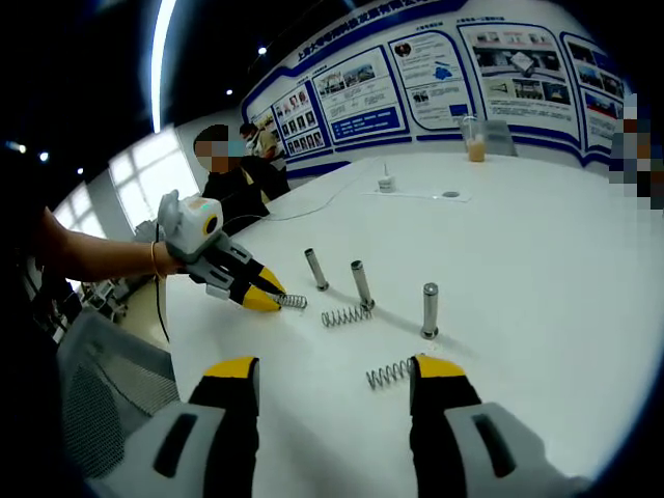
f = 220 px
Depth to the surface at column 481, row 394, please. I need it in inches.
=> 4.5 in.
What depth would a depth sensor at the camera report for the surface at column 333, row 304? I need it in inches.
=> 10.1 in.
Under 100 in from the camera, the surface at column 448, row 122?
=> Yes.
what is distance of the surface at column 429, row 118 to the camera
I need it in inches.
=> 67.5 in.
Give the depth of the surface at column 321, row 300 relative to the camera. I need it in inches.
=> 10.6 in.
